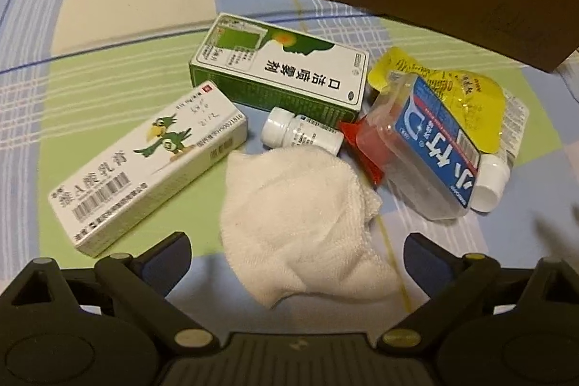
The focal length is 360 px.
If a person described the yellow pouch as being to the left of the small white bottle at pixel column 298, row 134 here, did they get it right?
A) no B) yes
A) no
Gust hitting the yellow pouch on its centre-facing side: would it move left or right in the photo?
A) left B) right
B) right
